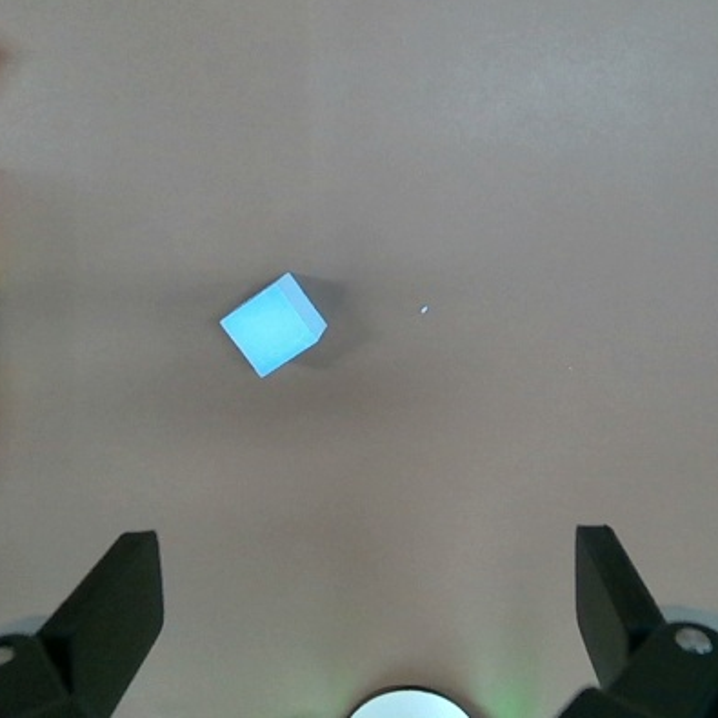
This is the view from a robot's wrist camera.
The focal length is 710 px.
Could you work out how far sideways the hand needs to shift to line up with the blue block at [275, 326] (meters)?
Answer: 0.101 m to the left.
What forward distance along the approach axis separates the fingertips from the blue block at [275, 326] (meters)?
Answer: 0.425 m.
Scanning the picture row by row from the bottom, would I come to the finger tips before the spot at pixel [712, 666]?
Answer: No.
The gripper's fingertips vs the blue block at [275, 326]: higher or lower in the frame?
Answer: Lower.
